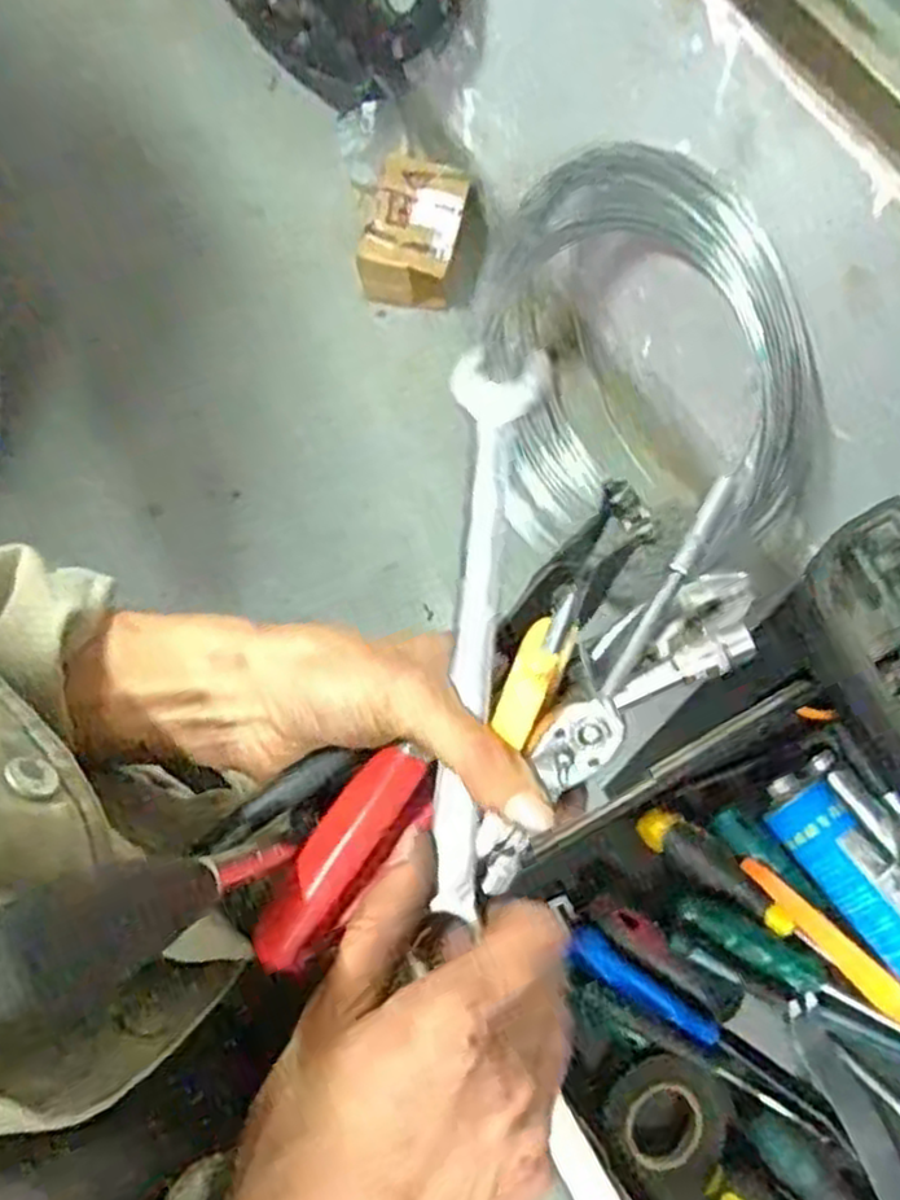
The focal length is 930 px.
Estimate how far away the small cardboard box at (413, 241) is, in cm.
170.7
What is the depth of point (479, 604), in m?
0.34
